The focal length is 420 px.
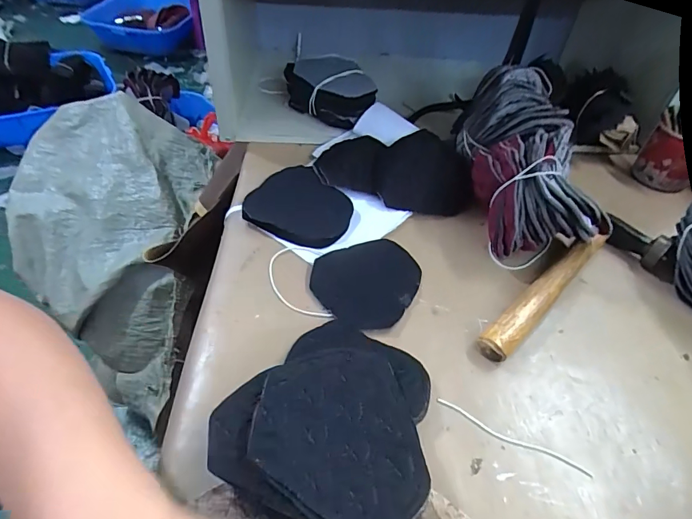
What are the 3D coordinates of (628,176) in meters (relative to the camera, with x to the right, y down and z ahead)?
(0.350, -0.102, 0.519)

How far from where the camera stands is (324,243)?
41.1 centimetres

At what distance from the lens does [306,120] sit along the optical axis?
0.561 metres

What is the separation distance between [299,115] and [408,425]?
43.4 cm

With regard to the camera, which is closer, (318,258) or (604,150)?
(318,258)

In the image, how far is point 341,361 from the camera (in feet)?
0.980

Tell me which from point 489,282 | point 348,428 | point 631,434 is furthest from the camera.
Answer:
point 489,282

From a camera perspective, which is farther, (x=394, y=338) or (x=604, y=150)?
(x=604, y=150)

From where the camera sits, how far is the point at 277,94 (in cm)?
59.7

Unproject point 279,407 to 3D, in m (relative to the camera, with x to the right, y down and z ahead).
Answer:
(-0.041, 0.092, 0.262)

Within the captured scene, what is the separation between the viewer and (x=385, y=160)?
48.0cm

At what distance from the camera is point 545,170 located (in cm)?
36.9

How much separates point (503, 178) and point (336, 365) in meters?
0.230

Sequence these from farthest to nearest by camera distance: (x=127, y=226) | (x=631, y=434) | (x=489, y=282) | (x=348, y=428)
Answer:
(x=127, y=226) > (x=489, y=282) > (x=631, y=434) > (x=348, y=428)

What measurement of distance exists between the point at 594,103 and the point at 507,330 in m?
0.360

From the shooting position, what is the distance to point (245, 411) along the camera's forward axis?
269 mm

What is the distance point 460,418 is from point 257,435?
0.149m

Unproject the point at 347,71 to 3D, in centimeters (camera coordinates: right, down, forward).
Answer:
(0.1, -23.8, 53.1)

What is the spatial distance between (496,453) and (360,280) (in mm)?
173

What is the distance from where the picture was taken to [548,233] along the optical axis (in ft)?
1.242

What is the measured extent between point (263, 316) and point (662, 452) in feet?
1.022

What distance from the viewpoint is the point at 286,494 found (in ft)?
0.761

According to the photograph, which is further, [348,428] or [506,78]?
[506,78]
